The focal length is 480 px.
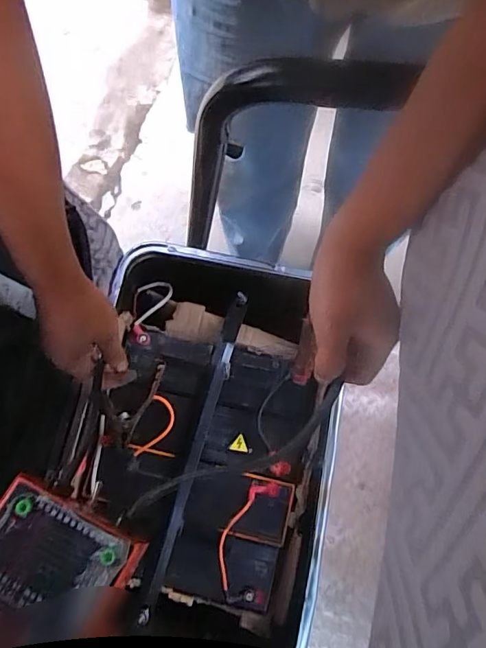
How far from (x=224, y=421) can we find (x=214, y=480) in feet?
0.244

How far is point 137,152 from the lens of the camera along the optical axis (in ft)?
4.331

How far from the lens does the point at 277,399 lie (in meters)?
0.634

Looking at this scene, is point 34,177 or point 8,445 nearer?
point 34,177

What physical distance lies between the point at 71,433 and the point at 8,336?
147 mm

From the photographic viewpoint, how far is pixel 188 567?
22.79 inches

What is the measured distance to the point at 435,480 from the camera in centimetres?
26.9

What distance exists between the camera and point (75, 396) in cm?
56.2

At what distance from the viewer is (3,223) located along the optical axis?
36.1 cm

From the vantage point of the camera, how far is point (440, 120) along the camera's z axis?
289 millimetres

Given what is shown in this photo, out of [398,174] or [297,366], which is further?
[297,366]

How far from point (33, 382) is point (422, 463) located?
0.389m

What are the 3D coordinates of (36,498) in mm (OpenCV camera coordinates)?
(-150, 127, 347)

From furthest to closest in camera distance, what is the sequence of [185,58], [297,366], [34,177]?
[185,58]
[297,366]
[34,177]

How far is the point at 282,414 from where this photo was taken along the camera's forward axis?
629mm

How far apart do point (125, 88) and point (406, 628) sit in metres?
1.457

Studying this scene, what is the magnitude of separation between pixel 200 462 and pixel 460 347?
0.413 metres

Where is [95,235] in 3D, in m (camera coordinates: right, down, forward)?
(-0.180, -0.107, 0.579)

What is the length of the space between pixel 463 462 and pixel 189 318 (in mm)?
496

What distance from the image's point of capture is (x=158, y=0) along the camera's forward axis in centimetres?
151.9

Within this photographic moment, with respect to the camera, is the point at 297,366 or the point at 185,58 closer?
the point at 297,366

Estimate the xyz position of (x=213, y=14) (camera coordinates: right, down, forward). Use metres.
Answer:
(-0.030, -0.318, 0.489)

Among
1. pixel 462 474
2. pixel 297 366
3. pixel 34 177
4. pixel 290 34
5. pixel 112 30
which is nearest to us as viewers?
pixel 462 474
